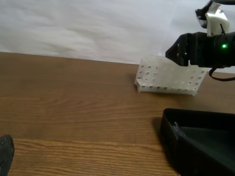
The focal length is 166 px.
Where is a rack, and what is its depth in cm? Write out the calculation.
Location: (169, 77)
Edge pixels: (136, 73), (203, 77)
Span in the image = √((203 - 136)² + (77 - 73)²) = 67 px
Real span ≈ 18.7 cm
Distance from the camera = focal length × real span / span in the image = 166 × 18.7 / 67 = 46.3 cm
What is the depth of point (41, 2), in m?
0.53
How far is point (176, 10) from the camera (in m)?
0.55
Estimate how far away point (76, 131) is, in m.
0.33
